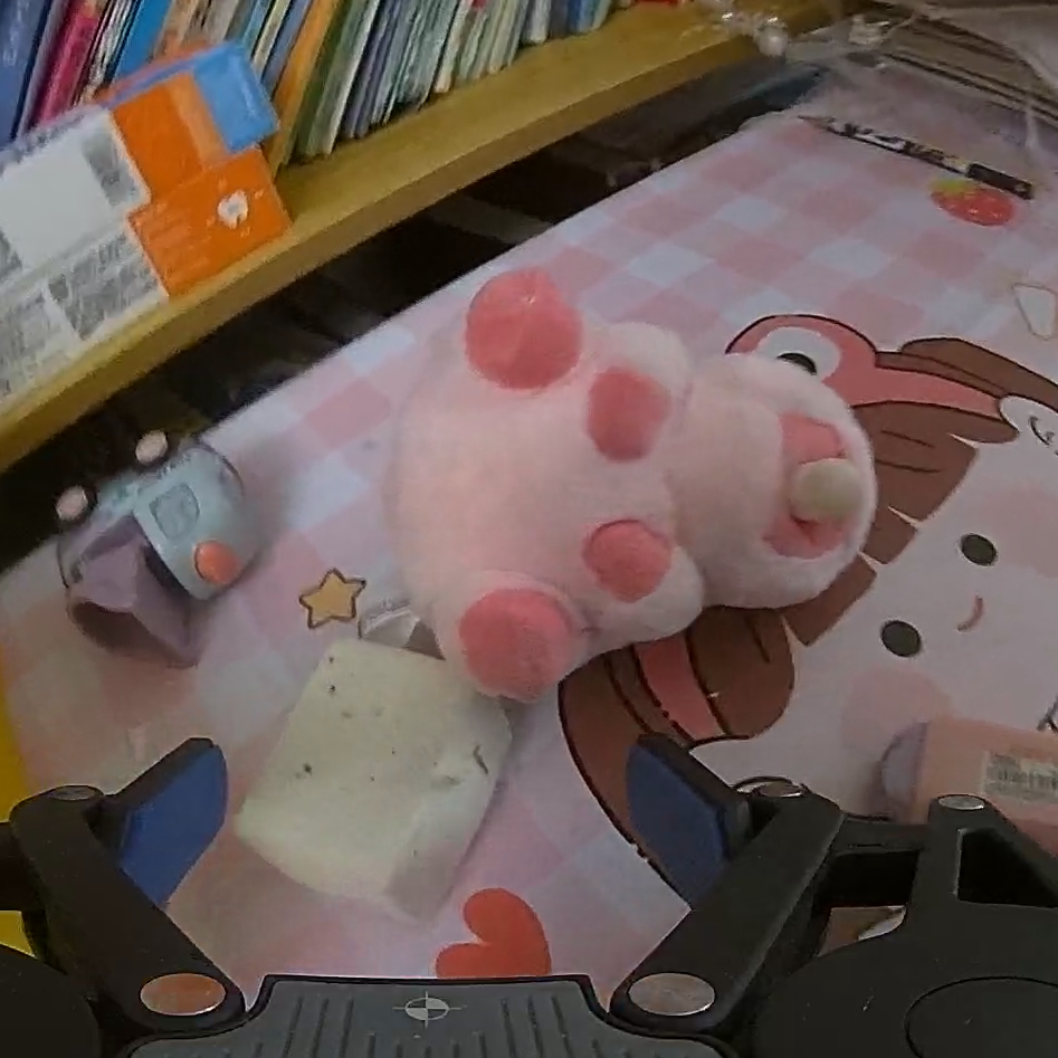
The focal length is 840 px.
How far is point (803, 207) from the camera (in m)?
0.300
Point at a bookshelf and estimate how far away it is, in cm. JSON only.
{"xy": [561, 87], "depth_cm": 34.6}
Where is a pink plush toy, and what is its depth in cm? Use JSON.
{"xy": [585, 486], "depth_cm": 15.5}
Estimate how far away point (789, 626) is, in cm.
19.0
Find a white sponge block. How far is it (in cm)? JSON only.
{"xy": [369, 799], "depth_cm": 16.5}
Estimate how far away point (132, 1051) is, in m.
0.053
